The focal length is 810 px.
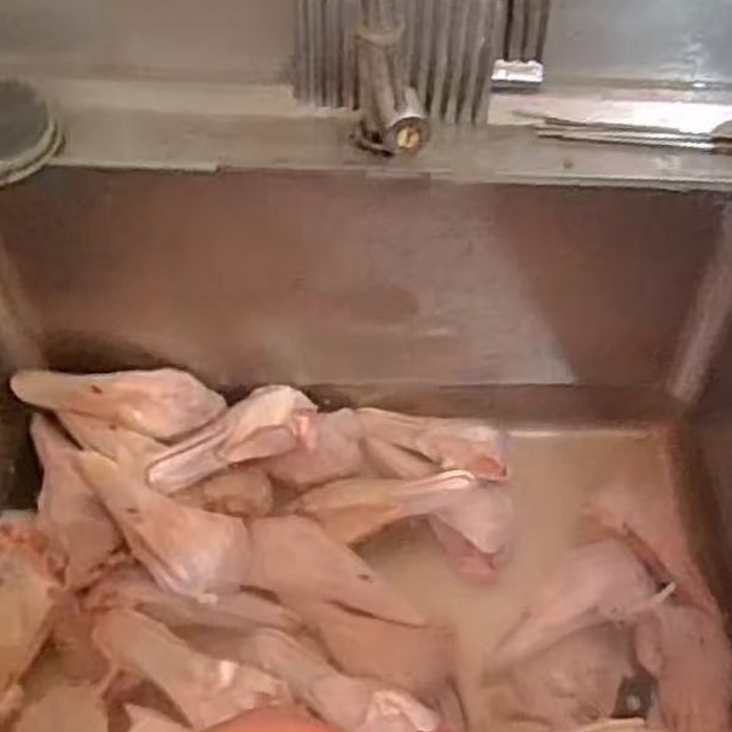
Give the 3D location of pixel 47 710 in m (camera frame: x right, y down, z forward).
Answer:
(-0.182, 0.201, 0.487)

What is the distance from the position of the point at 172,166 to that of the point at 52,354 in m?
0.174

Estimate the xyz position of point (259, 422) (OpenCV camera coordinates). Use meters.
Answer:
(-0.074, 0.041, 0.593)

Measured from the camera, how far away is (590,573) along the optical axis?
535 mm

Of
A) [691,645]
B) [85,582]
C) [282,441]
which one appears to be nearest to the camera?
[691,645]

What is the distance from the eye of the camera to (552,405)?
625mm

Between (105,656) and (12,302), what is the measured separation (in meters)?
0.235

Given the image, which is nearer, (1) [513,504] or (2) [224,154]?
(2) [224,154]

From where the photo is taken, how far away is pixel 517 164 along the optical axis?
52.5cm

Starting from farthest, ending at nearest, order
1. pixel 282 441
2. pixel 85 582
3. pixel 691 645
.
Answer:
1. pixel 282 441
2. pixel 85 582
3. pixel 691 645

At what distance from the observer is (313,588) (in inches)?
21.01

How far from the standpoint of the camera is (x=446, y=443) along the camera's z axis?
602mm

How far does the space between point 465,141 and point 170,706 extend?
15.49 inches

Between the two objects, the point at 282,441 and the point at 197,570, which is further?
the point at 282,441

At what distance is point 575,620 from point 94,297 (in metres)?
0.389

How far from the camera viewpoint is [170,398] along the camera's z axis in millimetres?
607

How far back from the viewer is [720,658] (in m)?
0.480

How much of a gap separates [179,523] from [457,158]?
0.294 meters

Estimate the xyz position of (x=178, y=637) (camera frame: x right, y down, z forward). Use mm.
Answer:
(-115, 171, 518)

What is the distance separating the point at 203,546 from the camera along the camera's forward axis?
528mm

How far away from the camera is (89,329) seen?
23.44 inches

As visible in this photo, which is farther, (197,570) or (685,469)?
(685,469)

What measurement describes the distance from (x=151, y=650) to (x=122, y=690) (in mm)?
27
